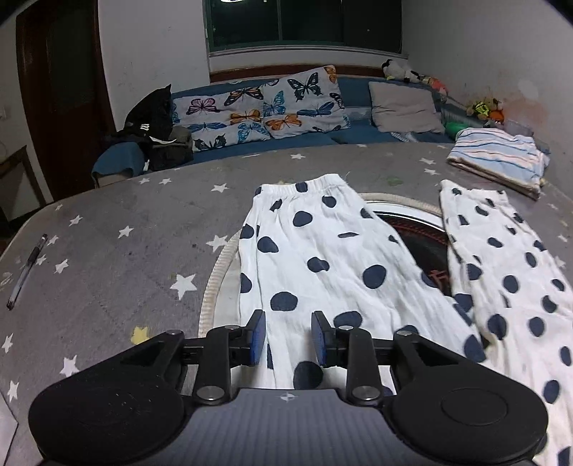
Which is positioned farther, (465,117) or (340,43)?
(340,43)

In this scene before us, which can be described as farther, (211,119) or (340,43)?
(340,43)

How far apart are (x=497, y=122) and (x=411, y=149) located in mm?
1568

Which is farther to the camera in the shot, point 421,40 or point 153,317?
point 421,40

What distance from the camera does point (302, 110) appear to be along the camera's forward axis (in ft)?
5.128

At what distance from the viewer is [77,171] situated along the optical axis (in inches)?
63.77

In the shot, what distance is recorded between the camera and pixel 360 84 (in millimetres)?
1620

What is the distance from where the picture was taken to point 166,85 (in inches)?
57.63

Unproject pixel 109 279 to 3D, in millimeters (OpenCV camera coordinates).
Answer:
(-177, 27, 226)

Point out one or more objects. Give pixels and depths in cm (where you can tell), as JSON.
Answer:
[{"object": "pen", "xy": [27, 271]}, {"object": "grey star-print table cloth", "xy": [107, 233], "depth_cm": 28.9}, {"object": "folded blue-and-white striped garment", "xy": [501, 158], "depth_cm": 36.5}, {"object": "round inset plate", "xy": [419, 229], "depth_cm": 26.8}]

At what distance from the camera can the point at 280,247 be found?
24.3cm

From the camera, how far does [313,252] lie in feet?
0.785

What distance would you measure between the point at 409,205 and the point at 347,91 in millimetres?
1734

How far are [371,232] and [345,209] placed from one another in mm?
46

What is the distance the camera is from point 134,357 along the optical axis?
7.4cm

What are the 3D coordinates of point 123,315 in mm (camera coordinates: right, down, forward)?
(-138, 53, 193)

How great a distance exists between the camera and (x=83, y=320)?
187 mm

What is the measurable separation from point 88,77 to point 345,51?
2.197 metres
